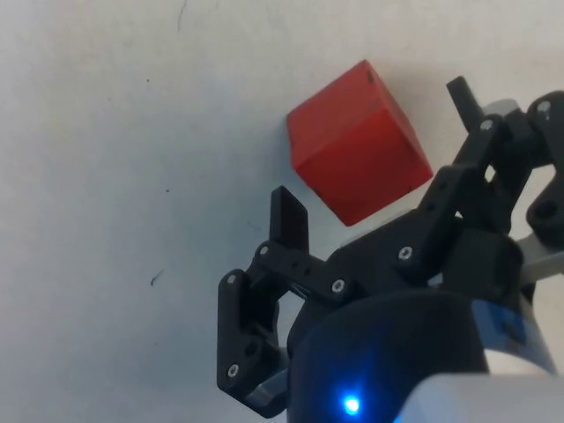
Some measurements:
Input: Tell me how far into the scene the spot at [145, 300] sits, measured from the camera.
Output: It's 367 mm away.
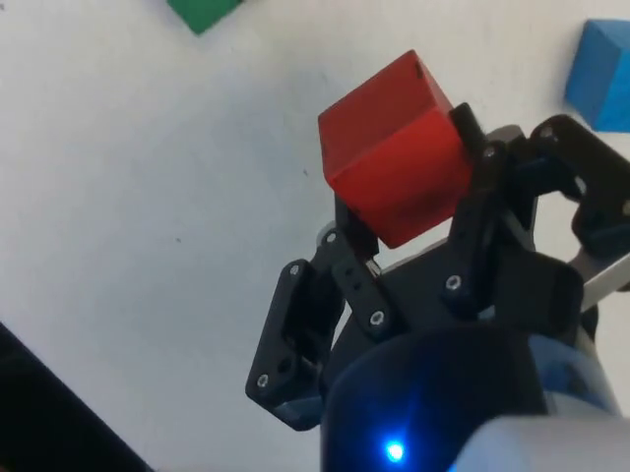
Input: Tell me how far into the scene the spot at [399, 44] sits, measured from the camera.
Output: It's 363 mm away.
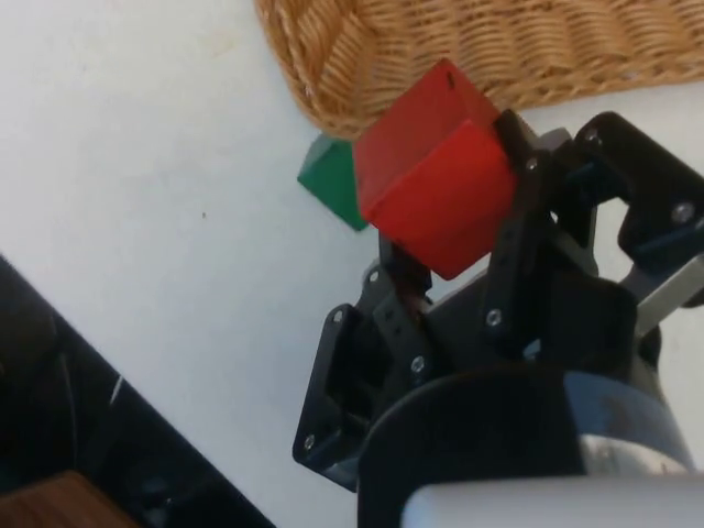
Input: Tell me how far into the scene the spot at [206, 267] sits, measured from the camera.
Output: It's 482 mm away.
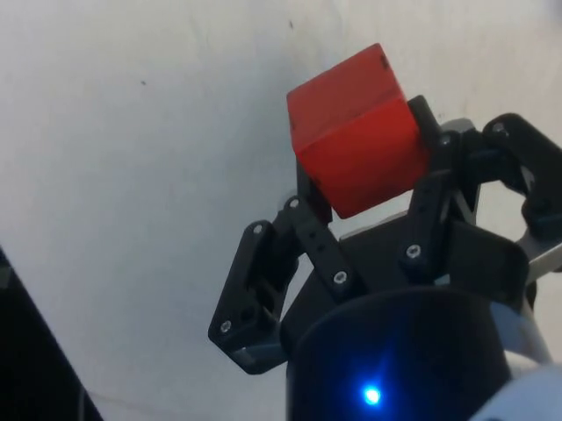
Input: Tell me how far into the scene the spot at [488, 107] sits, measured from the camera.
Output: It's 378 mm away.
